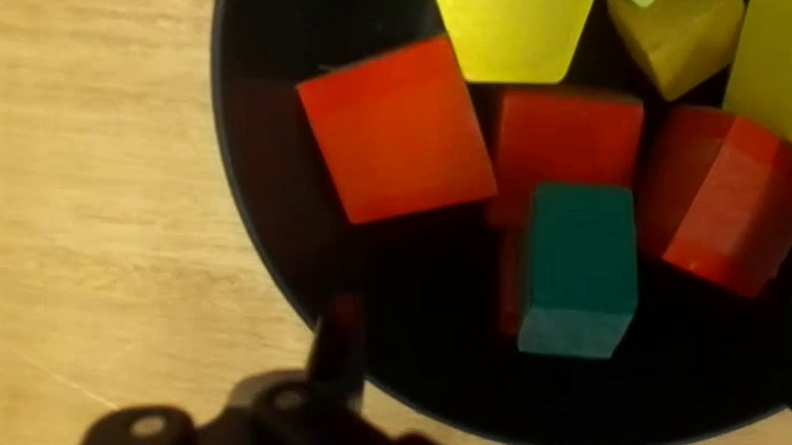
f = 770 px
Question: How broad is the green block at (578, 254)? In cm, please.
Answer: 2.5

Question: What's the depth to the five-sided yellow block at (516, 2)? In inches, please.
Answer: 7.1

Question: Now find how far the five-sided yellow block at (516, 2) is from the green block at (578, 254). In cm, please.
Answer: 6.0

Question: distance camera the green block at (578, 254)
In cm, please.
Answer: 17.8

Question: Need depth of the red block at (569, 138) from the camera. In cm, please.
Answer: 19.7

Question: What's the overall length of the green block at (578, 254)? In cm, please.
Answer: 4.2

